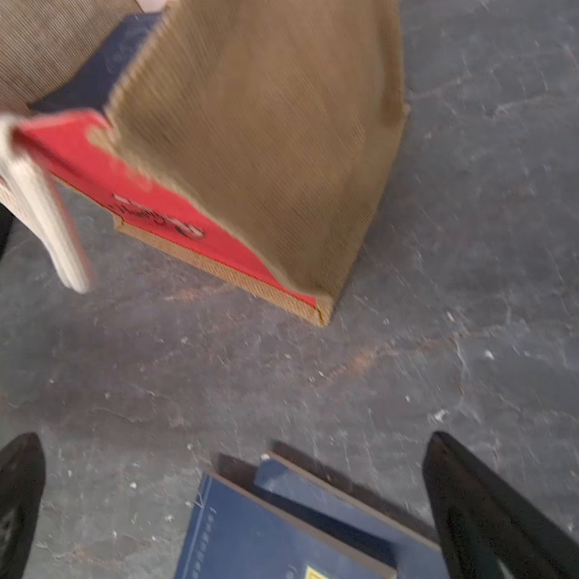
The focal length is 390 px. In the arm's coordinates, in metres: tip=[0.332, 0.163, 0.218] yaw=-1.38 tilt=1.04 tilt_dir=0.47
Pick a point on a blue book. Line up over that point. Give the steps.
Blue book: at (254, 556)
Going straight down, the gripper lands at: (369, 472)
Offset right in the picture ~ -0.071 m
Offset up in the picture ~ -0.042 m
Picture right, in the arm's axes = (cos(yaw), sin(yaw)) = (cos(-1.38), sin(-1.38)) = (0.190, -0.982)
Picture up, in the arm's axes = (-sin(yaw), cos(yaw)) = (0.982, 0.190)
Move = offset right * picture right + offset up * picture up = -0.071 * (0.190, -0.982) + (-0.042) * (0.982, 0.190) = (-0.055, 0.062) m
New position = tip + move = (0.332, 0.163) + (-0.055, 0.062) = (0.277, 0.225) m
Distance to move = sqrt((-0.055)**2 + 0.062**2) = 0.083 m
Lined up to begin with (within 0.02 m)? 0.083 >= 0.02, so no
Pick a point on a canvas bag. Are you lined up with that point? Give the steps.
Canvas bag: at (243, 141)
Going straight down, the gripper lands at: (369, 472)
Offset right in the picture ~ -0.003 m
Offset up in the picture ~ 0.107 m
Picture right, in the arm's axes = (cos(yaw), sin(yaw)) = (cos(-1.38), sin(-1.38)) = (0.190, -0.982)
Picture up, in the arm's axes = (-sin(yaw), cos(yaw)) = (0.982, 0.190)
Move = offset right * picture right + offset up * picture up = -0.003 * (0.190, -0.982) + 0.107 * (0.982, 0.190) = (0.105, 0.023) m
New position = tip + move = (0.332, 0.163) + (0.105, 0.023) = (0.437, 0.186) m
Distance to move = sqrt(0.105**2 + 0.023**2) = 0.107 m
Lined up (within 0.02 m)? 0.107 >= 0.02, so no
